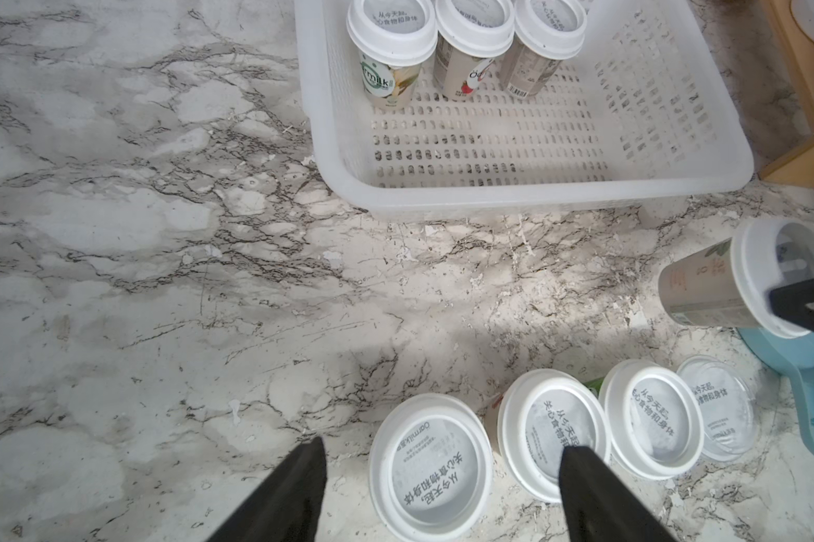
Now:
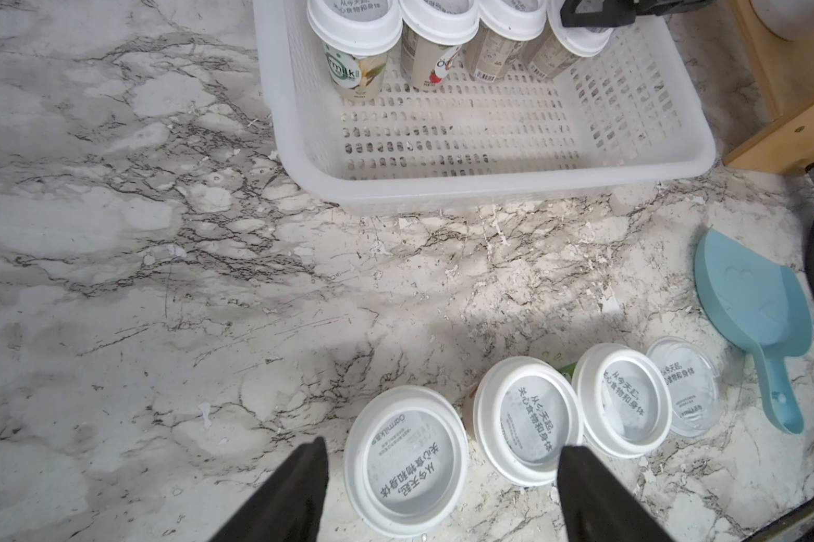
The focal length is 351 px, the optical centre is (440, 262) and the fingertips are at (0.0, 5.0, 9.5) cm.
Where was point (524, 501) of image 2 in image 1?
[545, 517]
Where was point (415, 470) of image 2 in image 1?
[439, 479]
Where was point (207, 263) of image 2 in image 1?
[241, 264]
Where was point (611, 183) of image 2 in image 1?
[640, 195]
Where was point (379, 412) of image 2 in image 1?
[404, 419]
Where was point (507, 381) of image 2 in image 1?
[533, 394]
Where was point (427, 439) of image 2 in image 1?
[451, 448]
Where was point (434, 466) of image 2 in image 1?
[457, 476]
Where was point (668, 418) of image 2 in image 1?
[700, 440]
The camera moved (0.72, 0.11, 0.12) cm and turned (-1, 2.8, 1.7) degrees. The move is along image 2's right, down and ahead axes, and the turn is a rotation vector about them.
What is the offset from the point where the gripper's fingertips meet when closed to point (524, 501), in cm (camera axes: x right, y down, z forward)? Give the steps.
In image 1: (545, 517)
Lens distortion: small
With the camera's turn undone = (545, 517) rotated by (1, -2.8, -1.7) degrees = (533, 502)
Parallax in x = 533 − 524 = 9 px, too small to triangulate
Depth ≈ 27.2 cm
Right of the camera ≈ 6.5 cm
Down from the camera ≈ 17.4 cm
From the fingertips = (right, down, depth) − fingertips = (6.5, 17.4, 27.2) − (0.0, 5.0, 9.5) = (6.5, 12.4, 17.7) cm
Between the fingers? no
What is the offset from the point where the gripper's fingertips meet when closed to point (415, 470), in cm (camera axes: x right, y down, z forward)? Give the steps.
In image 1: (439, 479)
Lens distortion: small
With the camera's turn undone = (439, 479) rotated by (1, -2.8, -1.7) degrees = (428, 471)
Parallax in x = 428 − 415 = 13 px
Pixels from centre = 428 − 440 = -12 px
Depth = (focal length × move right − pixels from centre × move ahead) ÷ parallax = (351 × 0.72 − (-12) × 0.12) ÷ 13 = (252.72 − (-1.44)) ÷ 13 = 254.16 ÷ 13 = 19.6 cm
Right of the camera ≈ -1.4 cm
Down from the camera ≈ 10.9 cm
From the fingertips = (right, down, depth) − fingertips = (-1.4, 10.9, 19.6) − (0.0, 5.0, 9.5) = (-1.4, 5.9, 10.1) cm
Between the fingers? no
